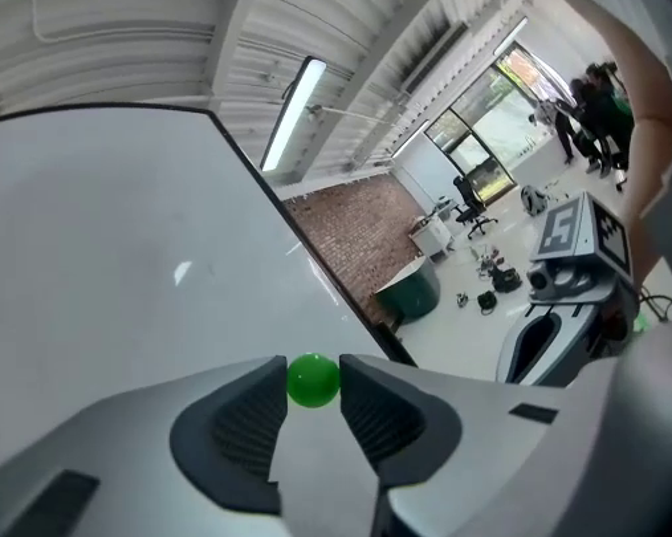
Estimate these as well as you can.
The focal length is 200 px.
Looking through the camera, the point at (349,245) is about 368.5 cm away.
